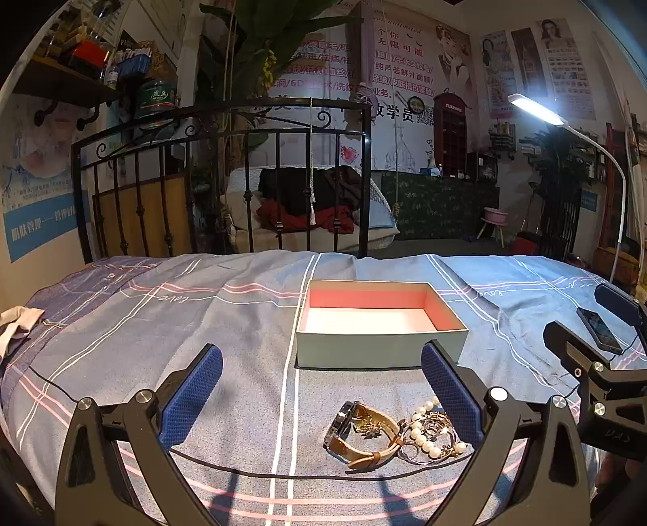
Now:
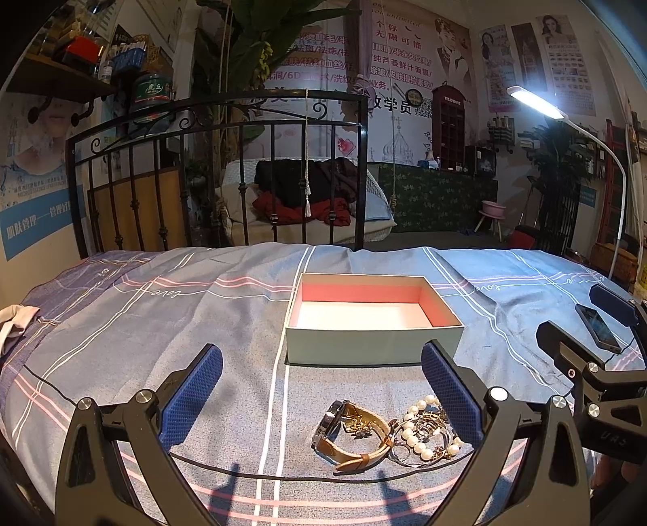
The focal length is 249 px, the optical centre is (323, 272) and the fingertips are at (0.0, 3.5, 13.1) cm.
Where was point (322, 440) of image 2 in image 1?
[335, 439]
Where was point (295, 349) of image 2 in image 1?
[305, 353]
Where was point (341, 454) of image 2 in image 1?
[353, 452]
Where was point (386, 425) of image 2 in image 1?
[395, 425]
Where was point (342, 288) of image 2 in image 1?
[349, 294]
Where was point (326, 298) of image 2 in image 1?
[333, 304]
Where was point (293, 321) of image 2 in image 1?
[302, 326]
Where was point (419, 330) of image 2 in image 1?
[424, 334]
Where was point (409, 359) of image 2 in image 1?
[415, 363]
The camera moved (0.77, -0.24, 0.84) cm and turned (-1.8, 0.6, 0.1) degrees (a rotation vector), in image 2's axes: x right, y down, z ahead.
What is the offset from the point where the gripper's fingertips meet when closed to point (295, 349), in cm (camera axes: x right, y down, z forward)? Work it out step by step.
In image 1: (305, 353)
Lens distortion: small
Corrected for the turn = (305, 353) rotated by (1.8, -0.6, -0.1) degrees = (303, 345)
Disparity in x = 303 - 295 = 8 px, too small to triangulate
Depth by eye ~ 25.5 cm
Right of the camera ~ -2.9 cm
Down from the camera ~ 8.1 cm
From the fingertips = (right, down, depth) - fingertips = (-2.9, 8.1, 25.5) - (0.0, 3.5, 13.1) = (-2.9, 4.6, 12.4) cm
Between the fingers? no
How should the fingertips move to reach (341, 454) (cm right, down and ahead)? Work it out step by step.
In image 1: (353, 452)
Lens distortion: large, but it has little effect on this depth
Corrected for the turn = (353, 452) rotated by (1.8, -0.6, -0.1) degrees = (350, 440)
Disparity in y = 440 - 454 = -14 px
Pixels from centre = 440 - 272 = 168 px
Depth = (focal length * move down - pixels from centre * move ahead) / disparity = (249 * (-0.24) - 168 * 0.84) / (-14) = (-59.76 - 141.12) / (-14) = -200.88 / (-14) = 14.3 cm
Right of the camera ~ 1.3 cm
Down from the camera ~ 12.9 cm
From the fingertips = (right, down, depth) - fingertips = (1.3, 12.9, 14.3) - (0.0, 3.5, 13.1) = (1.3, 9.4, 1.2) cm
Between the fingers? no
